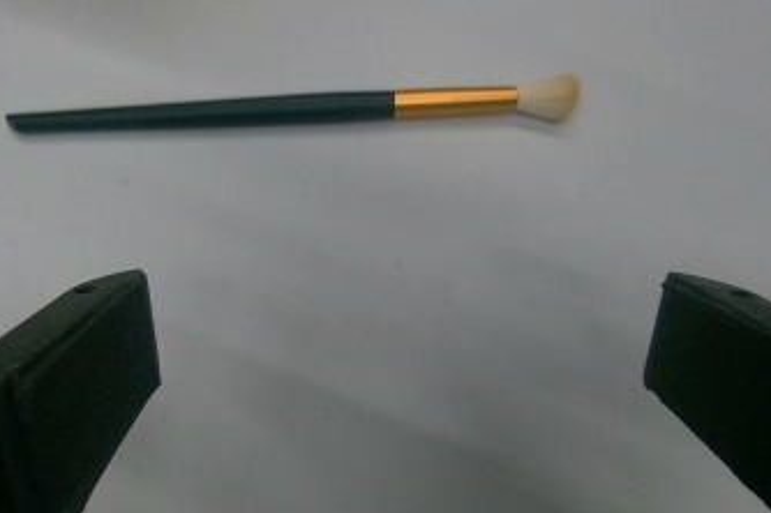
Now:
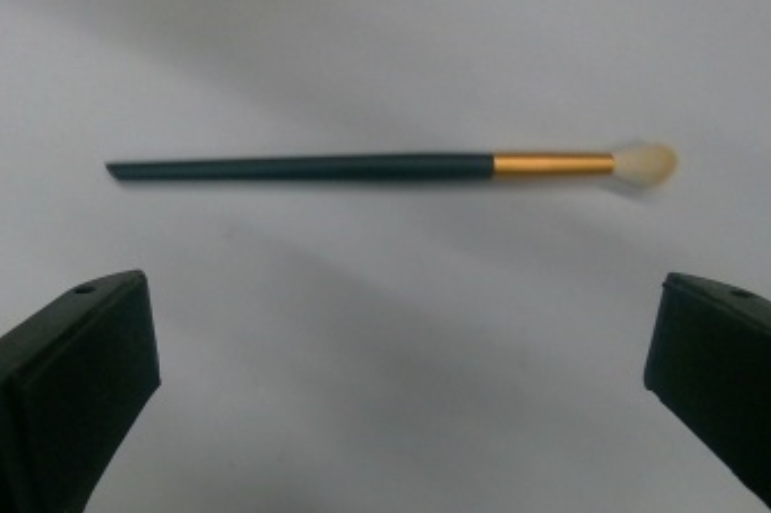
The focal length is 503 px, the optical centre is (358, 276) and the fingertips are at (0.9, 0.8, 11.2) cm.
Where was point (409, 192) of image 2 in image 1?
[312, 133]
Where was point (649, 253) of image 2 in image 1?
[576, 197]
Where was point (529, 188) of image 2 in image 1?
[436, 127]
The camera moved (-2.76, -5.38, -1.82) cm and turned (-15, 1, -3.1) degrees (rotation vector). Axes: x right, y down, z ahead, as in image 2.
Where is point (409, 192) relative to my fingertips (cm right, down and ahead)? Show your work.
Match in image 1: (312, 133)
Lens distortion: small
Corrected for the turn = (312, 133) rotated by (15, -1, 3.1) degrees = (310, -28)
Parallax in y = -28 - 192 = -220 px
Pixels from centre = -28 - 276 = -304 px
Depth = (focal length · move down - pixels from centre · move ahead) / parallax = (503 · (-5.38) - (-304) · (-1.82)) / (-220) = (-2706.14 - 553.28) / (-220) = -3259.42 / (-220) = 14.8 cm
Right of the camera = (x - centre x) · depth / focal length = (409 - 358) · 14.8 / 503 = 1.5 cm
Down from the camera = (y - centre y) · depth / focal length = (192 - 276) · 14.8 / 503 = -2.5 cm
From the fingertips = (right, down, depth) - fingertips = (1.5, -2.5, 14.8) - (0.9, 0.8, 11.2) = (0.6, -3.3, 3.6) cm
If I closed now, would that point be between the fingertips? no
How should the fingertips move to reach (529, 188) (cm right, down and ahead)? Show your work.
Match in image 1: (436, 127)
Lens distortion: small
Corrected for the turn = (436, 127) rotated by (15, -1, 3.1) degrees = (449, -26)
Parallax in y = -26 - 188 = -214 px
Pixels from centre = -26 - 276 = -302 px
Depth = (focal length · move down - pixels from centre · move ahead) / parallax = (503 · (-5.38) - (-302) · (-1.82)) / (-214) = (-2706.14 - 549.64) / (-214) = -3255.78 / (-214) = 15.2 cm
Right of the camera = (x - centre x) · depth / focal length = (529 - 358) · 15.2 / 503 = 5.2 cm
Down from the camera = (y - centre y) · depth / focal length = (188 - 276) · 15.2 / 503 = -2.7 cm
From the fingertips = (right, down, depth) - fingertips = (5.2, -2.7, 15.2) - (0.9, 0.8, 11.2) = (4.3, -3.5, 4.0) cm
If I closed now, would that point be between the fingertips? no
